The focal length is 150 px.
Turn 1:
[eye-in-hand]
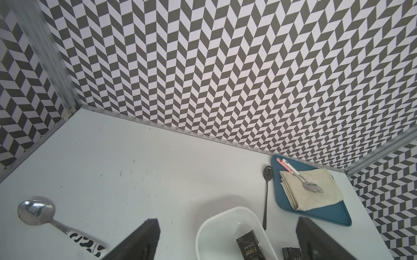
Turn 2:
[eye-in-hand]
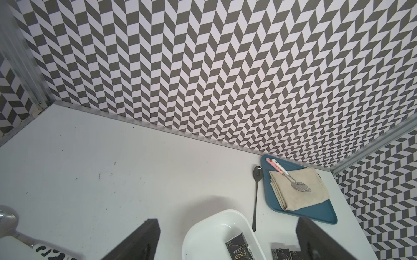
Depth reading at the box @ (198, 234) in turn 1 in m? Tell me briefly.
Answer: It's 0.313 metres away.
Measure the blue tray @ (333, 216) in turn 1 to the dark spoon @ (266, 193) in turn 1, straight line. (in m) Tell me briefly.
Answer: approx 0.270 metres
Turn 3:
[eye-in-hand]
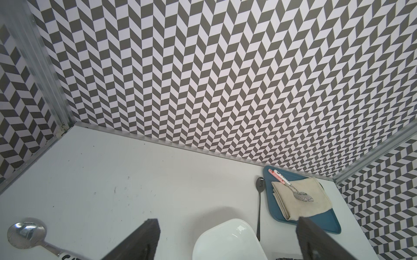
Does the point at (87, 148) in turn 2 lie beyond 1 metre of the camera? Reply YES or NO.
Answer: NO
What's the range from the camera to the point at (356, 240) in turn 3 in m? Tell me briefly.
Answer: That's 0.552 metres.
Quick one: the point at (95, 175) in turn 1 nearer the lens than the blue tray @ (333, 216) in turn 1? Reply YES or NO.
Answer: YES
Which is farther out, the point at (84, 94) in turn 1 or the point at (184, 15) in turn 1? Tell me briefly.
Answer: The point at (84, 94) in turn 1 lies farther out.
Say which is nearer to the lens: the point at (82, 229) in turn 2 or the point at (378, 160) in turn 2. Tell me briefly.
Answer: The point at (82, 229) in turn 2, by the look of it.
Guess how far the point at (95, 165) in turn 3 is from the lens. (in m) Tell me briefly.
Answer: 0.419 metres.
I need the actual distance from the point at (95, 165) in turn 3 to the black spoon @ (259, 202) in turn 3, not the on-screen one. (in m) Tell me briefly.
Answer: Straight line: 0.535 metres.
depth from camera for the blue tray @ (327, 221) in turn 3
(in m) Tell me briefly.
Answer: Somewhere near 0.563 metres.
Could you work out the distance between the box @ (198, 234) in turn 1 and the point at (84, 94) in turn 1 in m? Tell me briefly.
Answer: I get 0.530 metres.
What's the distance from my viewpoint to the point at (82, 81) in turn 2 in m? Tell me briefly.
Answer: Roughly 0.404 metres.
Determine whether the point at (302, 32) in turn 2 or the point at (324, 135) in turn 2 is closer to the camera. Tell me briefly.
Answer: Going with the point at (302, 32) in turn 2.
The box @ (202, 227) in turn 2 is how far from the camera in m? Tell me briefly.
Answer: Looks like 0.344 metres.
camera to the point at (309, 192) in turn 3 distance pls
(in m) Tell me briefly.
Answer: Estimated at 0.625 metres.
